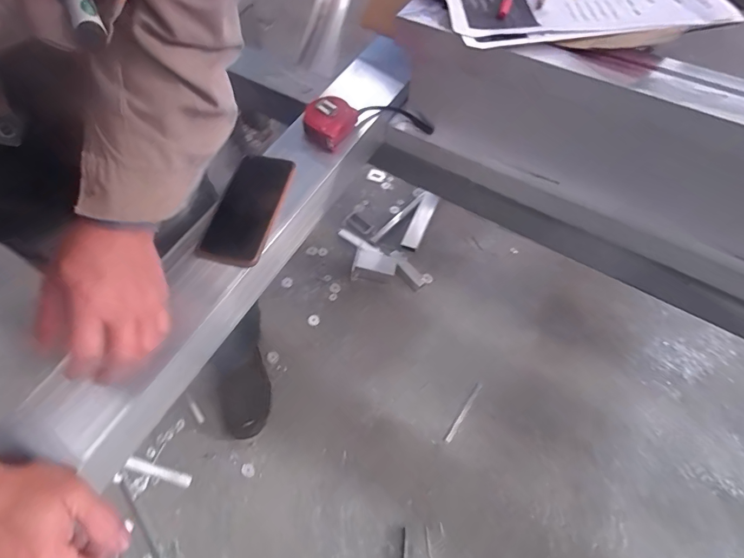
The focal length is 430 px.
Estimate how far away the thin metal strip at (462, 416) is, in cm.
92.4
